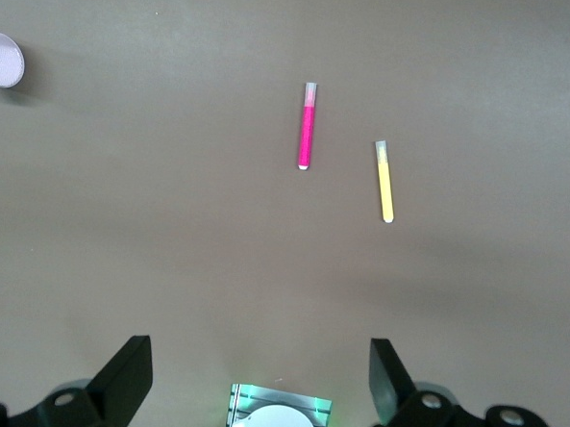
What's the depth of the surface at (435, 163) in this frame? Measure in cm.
58.6 centimeters

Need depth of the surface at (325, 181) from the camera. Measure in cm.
60.6 centimeters

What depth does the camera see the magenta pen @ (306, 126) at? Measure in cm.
57.8 centimeters

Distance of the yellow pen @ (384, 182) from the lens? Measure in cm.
58.9 centimeters

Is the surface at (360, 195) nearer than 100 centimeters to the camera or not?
Yep

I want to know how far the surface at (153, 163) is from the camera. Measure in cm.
62.1 centimeters

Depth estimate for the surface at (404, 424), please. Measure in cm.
9.5 centimeters

